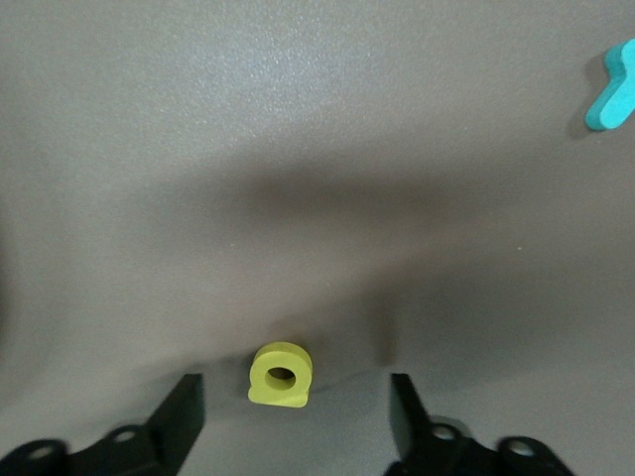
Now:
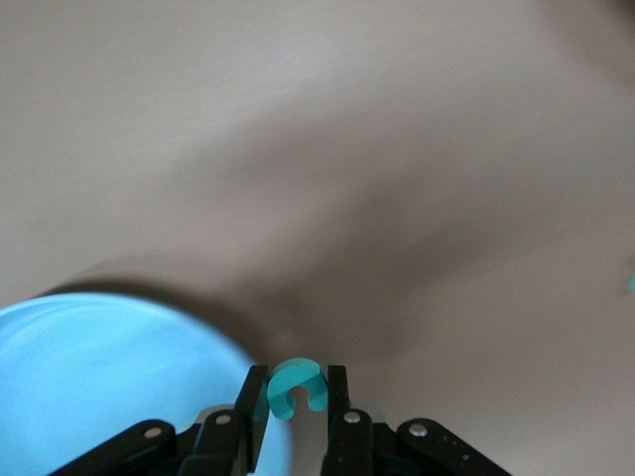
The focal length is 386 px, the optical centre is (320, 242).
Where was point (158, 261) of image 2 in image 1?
out of view
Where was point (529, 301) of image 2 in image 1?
[427, 113]
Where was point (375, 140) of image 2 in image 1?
out of view
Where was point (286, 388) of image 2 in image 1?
moved
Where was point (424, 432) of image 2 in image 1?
on the gripper
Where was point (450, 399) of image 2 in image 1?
[282, 282]
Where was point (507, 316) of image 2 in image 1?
[387, 136]
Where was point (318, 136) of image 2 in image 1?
out of view
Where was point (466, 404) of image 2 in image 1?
[310, 296]
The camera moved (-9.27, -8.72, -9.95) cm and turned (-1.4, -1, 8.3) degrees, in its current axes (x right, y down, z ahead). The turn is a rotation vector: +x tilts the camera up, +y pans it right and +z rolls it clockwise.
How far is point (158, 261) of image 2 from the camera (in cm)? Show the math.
Same point in image 1: out of view, so can't triangulate
Depth ≈ 21.0 cm
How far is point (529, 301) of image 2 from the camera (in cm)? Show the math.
Same point in image 1: (427, 113)
Lens distortion: small
Without the rotation = (427, 113) rotated by (1.4, 1, -8.3) degrees = (415, 87)
Parallax in y = 87 − 301 = -214 px
Pixels from centre = 87 − 242 = -155 px
Depth = (focal length × move down − pixels from centre × move ahead) / parallax = (386 × (-8.72) − (-155) × (-9.95)) / (-214) = (-3365.92 − 1542.25) / (-214) = -4908.17 / (-214) = 22.9 cm
